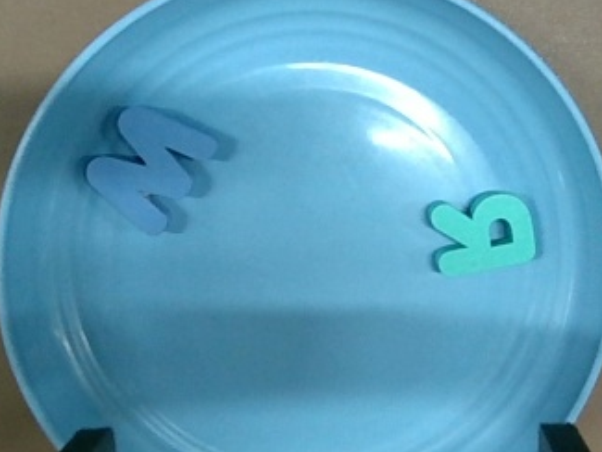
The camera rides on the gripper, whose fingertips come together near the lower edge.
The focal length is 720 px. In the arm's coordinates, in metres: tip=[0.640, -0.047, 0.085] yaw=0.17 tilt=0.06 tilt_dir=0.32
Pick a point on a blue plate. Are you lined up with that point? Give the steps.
Blue plate: at (325, 393)
Where the gripper would land: (327, 319)
Error right in the image ≈ -0.002 m
Error up in the image ≈ -0.027 m
Image right, in the arm's axes = (cos(yaw), sin(yaw)) = (cos(0.17), sin(0.17)) = (0.986, 0.169)
Image up, in the arm's axes = (-sin(yaw), cos(yaw)) = (-0.169, 0.986)
Move = error right * image right + error up * image up = -0.002 * (0.986, 0.169) + (-0.027) * (-0.169, 0.986) = (0.003, -0.027) m
Target = tip + move = (0.640, -0.047) + (0.003, -0.027) = (0.643, -0.074) m
Length of the move = sqrt(0.003^2 + (-0.027)^2) = 0.027 m
Lined up (within 0.02 m)? 0.027 >= 0.02, so no
